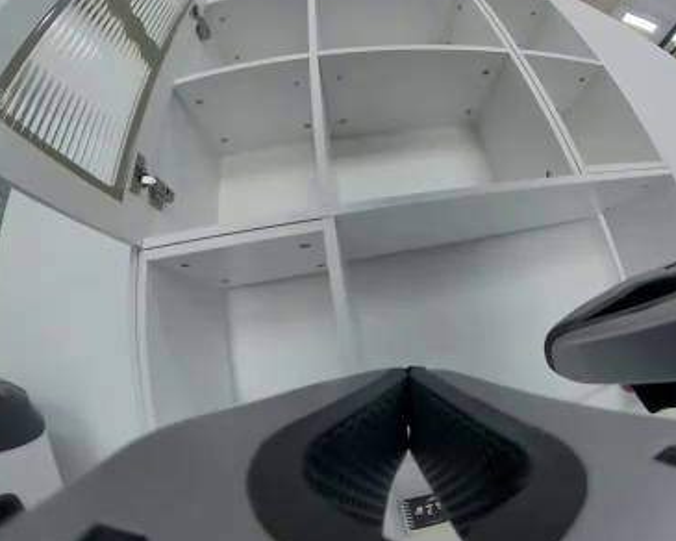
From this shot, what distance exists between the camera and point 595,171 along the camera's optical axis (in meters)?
0.320

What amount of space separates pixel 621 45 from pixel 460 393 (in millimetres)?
1775

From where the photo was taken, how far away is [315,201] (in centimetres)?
61.7

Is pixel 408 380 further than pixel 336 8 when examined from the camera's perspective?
No

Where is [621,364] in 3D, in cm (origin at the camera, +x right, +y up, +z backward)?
(11.8, -4.6, -8.1)

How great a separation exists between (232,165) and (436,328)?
1.985ft

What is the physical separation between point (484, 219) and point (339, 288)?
0.298m

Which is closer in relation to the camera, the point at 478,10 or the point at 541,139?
the point at 541,139

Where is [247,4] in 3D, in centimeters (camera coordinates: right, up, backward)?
(-26.7, 64.0, -52.2)

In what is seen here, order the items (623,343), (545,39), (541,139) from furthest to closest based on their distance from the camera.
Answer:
(545,39), (541,139), (623,343)

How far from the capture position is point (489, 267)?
55.0 cm

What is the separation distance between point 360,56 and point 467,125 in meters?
0.362

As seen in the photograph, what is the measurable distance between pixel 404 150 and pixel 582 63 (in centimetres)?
49.0

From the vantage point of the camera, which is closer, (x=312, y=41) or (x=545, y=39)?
(x=312, y=41)

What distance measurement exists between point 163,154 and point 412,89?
0.495m

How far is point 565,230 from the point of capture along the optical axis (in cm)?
54.0

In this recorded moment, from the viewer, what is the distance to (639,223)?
1.351 ft

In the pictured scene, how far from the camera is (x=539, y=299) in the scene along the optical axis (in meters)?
0.520

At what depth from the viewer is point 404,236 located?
47.7 centimetres

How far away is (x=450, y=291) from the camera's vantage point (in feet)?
1.807

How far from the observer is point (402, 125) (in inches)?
24.13

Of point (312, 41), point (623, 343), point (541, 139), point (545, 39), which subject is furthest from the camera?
point (545, 39)

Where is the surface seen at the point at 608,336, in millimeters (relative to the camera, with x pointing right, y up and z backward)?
(112, -33, -84)
